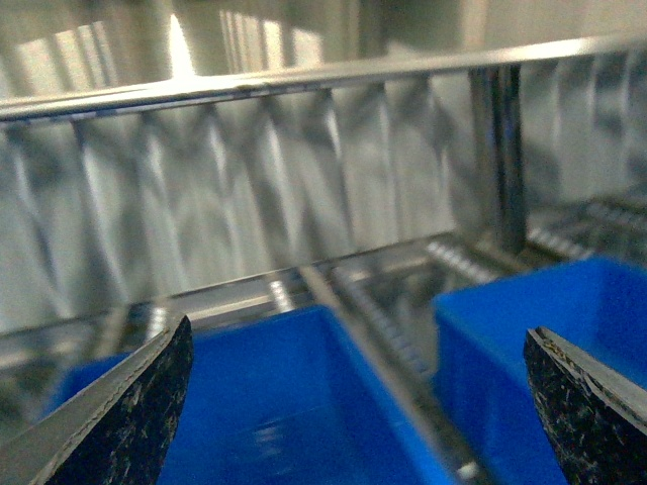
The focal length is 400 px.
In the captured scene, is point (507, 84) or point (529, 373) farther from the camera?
point (507, 84)

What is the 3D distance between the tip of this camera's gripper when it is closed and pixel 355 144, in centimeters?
100.7

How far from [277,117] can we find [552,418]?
39.34 inches

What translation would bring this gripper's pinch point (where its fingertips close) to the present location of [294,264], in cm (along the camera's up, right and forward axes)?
(-2.7, -8.5, 101.6)

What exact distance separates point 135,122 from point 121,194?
0.576ft

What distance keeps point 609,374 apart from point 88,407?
96mm

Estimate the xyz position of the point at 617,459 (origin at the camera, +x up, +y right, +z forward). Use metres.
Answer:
(-0.038, 0.053, 0.071)

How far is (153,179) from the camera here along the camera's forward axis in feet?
3.219

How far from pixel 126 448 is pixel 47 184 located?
3.509 ft

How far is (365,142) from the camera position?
3.493ft

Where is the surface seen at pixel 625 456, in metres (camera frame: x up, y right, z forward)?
(-0.037, 0.053, 0.070)

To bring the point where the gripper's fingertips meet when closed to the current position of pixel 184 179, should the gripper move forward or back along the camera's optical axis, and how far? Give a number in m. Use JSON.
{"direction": "forward", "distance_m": 0.897}

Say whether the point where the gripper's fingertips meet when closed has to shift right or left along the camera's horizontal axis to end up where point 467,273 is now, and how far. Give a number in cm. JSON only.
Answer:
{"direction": "right", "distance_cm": 35.1}

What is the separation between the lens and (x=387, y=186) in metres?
1.108

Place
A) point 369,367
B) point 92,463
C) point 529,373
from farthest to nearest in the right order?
1. point 369,367
2. point 529,373
3. point 92,463

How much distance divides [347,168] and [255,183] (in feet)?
0.807

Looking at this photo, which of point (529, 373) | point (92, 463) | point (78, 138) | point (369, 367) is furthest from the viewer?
point (78, 138)

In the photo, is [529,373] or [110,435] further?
[529,373]

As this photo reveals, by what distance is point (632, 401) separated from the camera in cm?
7.0

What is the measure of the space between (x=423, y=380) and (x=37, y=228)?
36.77 inches

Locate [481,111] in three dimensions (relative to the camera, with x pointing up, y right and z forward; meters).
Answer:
(0.341, 0.403, 1.013)

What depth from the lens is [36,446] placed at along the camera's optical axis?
6.1 centimetres

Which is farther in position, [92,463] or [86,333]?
[86,333]

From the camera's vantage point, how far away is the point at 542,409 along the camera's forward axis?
0.092 metres

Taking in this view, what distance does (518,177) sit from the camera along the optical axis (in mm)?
1017

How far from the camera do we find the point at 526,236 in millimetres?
1073

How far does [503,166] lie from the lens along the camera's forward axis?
1009mm
